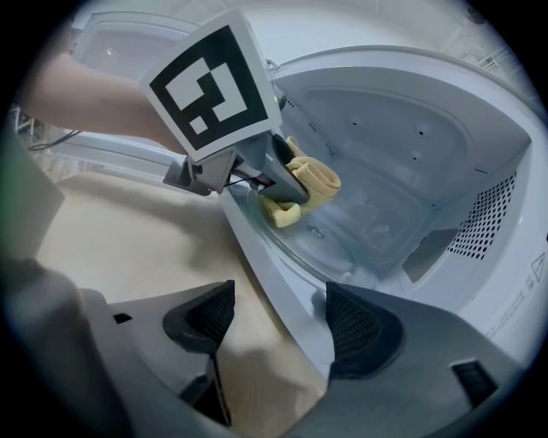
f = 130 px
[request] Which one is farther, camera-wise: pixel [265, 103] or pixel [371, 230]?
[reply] pixel [371, 230]
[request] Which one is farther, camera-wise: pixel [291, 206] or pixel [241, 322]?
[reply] pixel [291, 206]
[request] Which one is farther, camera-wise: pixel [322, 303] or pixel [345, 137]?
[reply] pixel [345, 137]
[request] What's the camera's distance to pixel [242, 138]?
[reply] 8.3 centimetres
